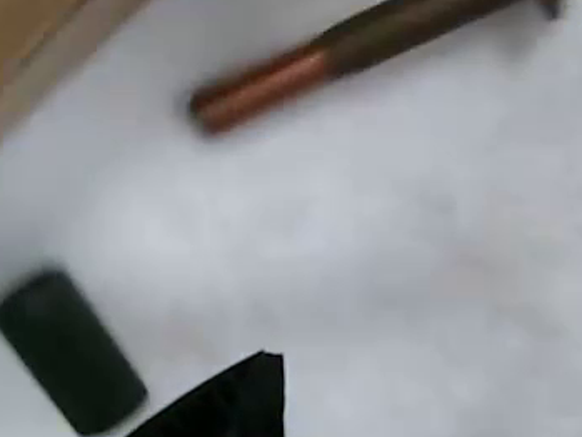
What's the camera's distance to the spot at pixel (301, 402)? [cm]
about 18.2 cm
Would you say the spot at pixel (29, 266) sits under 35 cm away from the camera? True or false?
true
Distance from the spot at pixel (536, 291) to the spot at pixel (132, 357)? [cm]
about 9.7 cm
